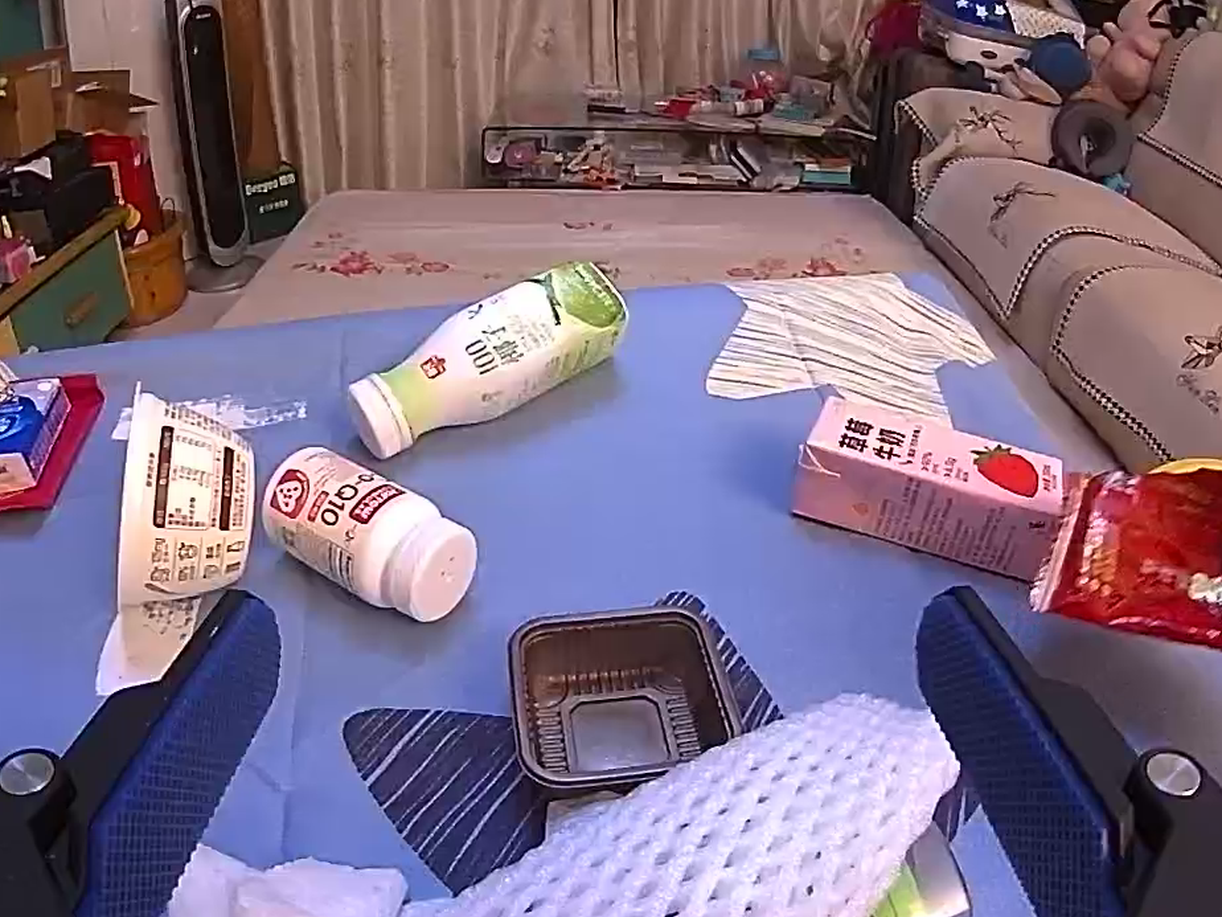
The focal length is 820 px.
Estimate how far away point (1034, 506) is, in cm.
30.3
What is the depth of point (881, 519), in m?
0.34
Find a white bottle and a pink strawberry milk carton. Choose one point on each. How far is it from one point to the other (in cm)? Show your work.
White bottle: at (370, 535), depth ≈ 28.8 cm
Pink strawberry milk carton: at (893, 474), depth ≈ 32.8 cm
Difference across the image ≈ 21.0 cm
Depth difference = 32.8 - 28.8 = 4.0 cm
Distance = sqrt(difference across the image^2 + depth difference^2) = sqrt(21.0^2 + 4.0^2) = 21.4 cm
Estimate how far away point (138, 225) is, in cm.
204.4
